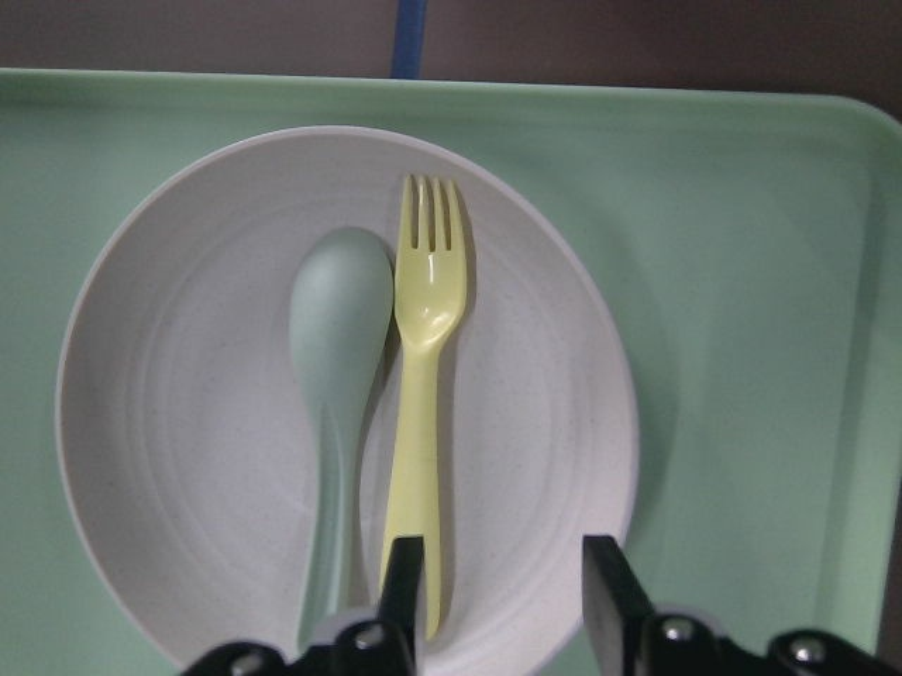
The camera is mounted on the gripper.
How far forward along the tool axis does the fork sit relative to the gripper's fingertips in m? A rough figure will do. 0.06 meters
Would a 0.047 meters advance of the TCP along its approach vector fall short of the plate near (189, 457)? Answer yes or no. yes
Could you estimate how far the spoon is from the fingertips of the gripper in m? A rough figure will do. 0.10 meters
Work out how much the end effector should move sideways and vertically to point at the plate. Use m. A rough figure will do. left: 0.11 meters, up: 0.01 meters
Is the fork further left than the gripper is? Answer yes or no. yes
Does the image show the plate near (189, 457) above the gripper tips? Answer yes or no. yes
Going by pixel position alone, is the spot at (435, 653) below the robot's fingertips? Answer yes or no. yes
